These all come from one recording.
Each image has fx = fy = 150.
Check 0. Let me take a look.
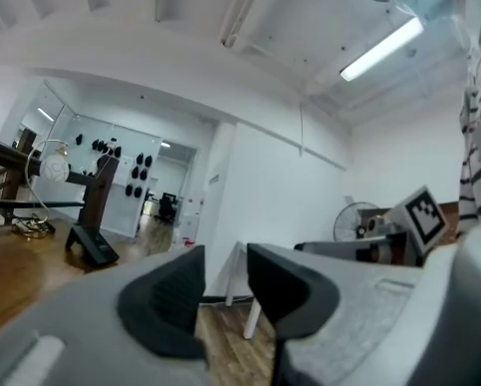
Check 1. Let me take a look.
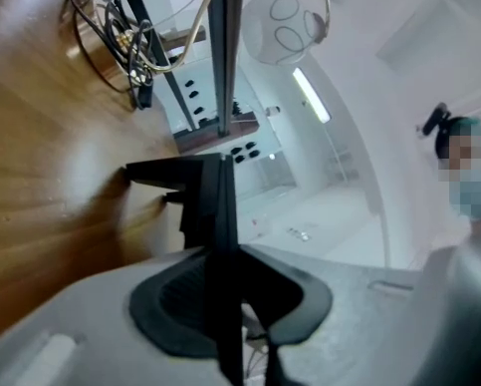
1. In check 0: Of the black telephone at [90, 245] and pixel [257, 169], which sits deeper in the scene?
pixel [257, 169]
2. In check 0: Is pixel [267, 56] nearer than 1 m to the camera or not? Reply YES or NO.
NO
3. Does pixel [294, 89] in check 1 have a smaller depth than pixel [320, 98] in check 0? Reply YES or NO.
NO
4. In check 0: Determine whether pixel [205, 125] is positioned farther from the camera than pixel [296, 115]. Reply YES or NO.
YES
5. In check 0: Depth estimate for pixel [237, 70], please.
1.97 m
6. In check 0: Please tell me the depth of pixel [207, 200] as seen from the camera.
2.56 m
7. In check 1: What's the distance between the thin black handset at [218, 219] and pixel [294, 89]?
4.43 m
